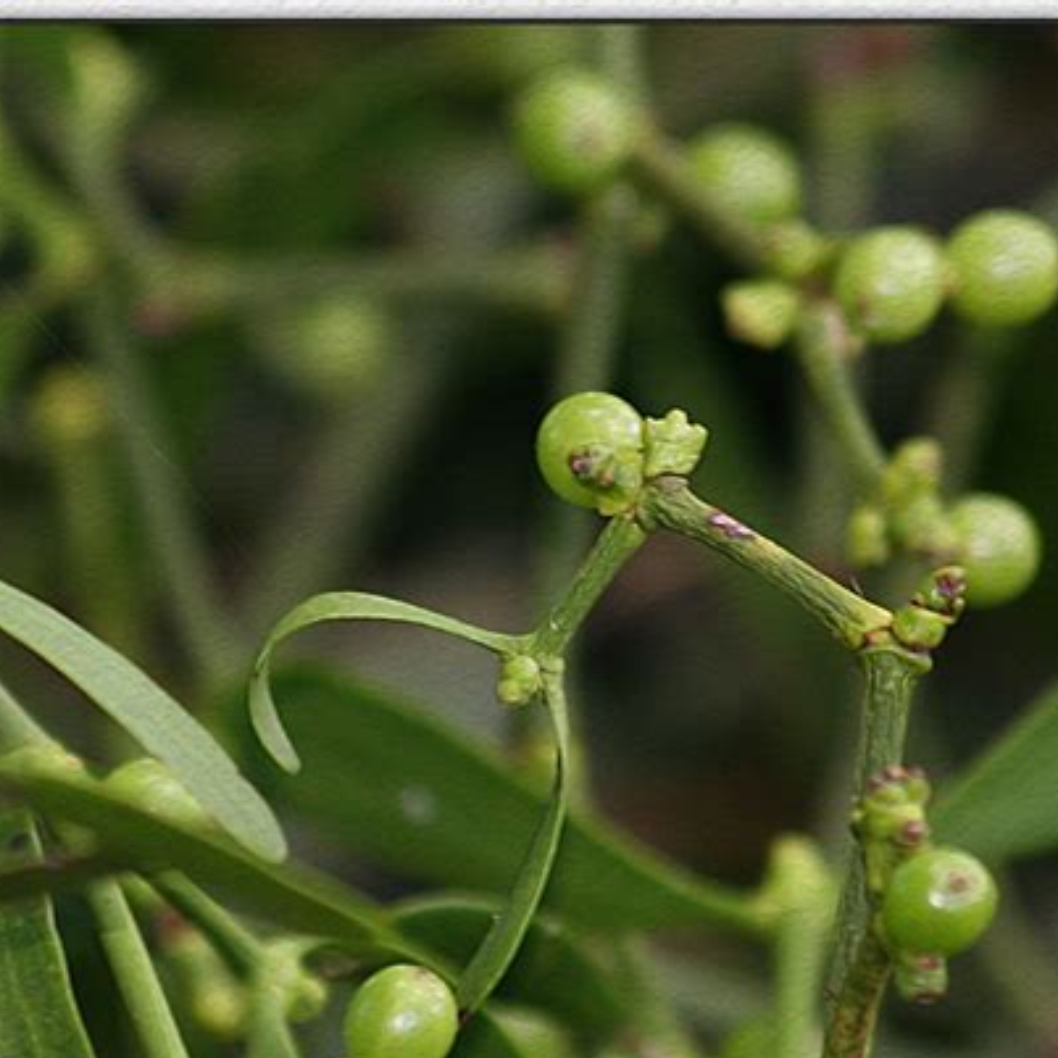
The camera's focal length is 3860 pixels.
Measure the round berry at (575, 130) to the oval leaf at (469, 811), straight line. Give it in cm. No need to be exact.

5 cm.

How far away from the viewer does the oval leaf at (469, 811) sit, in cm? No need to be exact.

24 cm.

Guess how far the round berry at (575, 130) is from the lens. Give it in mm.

267 mm.

